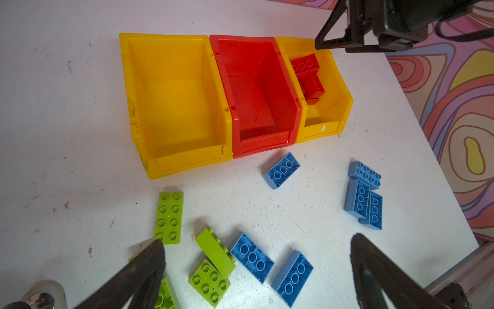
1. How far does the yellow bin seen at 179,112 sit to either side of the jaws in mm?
117 to the left
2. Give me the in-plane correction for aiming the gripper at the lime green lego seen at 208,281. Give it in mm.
52 to the left, 159 down
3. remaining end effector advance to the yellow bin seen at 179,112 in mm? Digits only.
236
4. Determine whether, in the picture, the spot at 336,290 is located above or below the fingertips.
below
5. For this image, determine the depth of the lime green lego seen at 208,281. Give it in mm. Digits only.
229
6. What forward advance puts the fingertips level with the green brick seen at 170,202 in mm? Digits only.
127
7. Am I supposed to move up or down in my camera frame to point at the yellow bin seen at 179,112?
up
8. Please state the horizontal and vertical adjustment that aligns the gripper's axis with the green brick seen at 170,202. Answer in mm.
107 to the left, 81 down
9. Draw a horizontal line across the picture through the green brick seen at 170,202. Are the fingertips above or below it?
below
